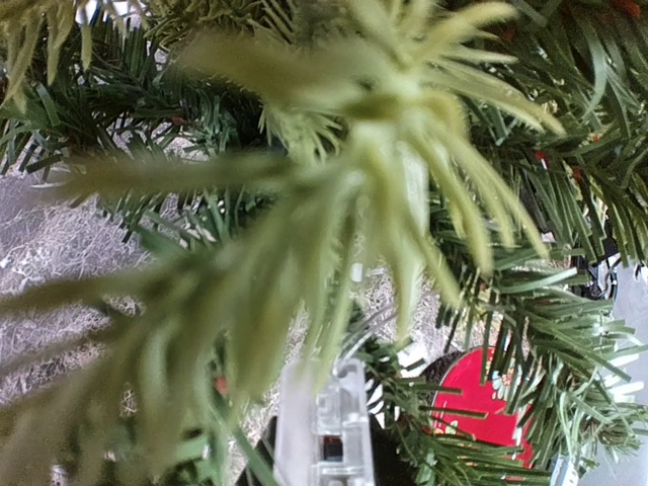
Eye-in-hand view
farther one between the spot at [605, 288] and the spot at [74, 225] - the spot at [605, 288]
closest between the spot at [46, 240] and the spot at [49, 360] - the spot at [49, 360]
measured distance the spot at [431, 337] to the spot at [73, 262] - 30.2 cm
